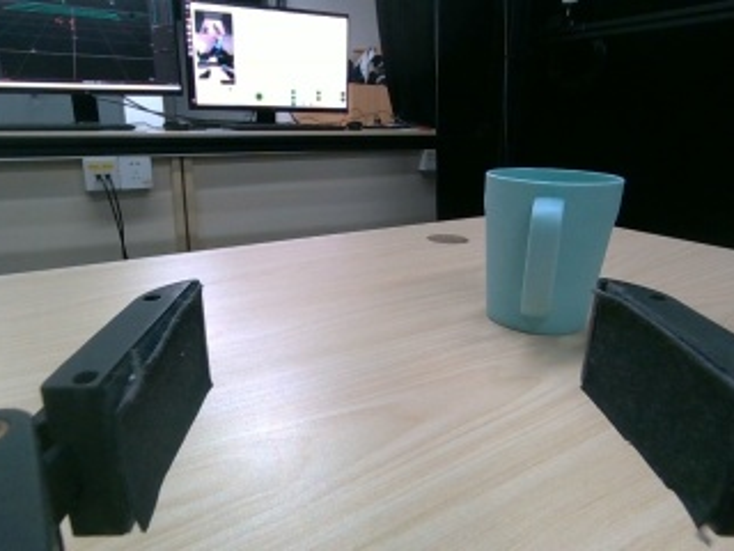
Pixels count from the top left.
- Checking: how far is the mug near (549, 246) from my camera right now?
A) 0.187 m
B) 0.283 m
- B
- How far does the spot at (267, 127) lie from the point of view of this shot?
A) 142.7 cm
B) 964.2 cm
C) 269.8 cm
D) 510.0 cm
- A
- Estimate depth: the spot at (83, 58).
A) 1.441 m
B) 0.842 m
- A
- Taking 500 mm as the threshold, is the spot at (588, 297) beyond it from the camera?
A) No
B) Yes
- A
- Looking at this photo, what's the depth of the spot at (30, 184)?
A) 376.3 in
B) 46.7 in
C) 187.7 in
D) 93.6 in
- B
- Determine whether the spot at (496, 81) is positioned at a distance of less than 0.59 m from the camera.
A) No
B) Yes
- A
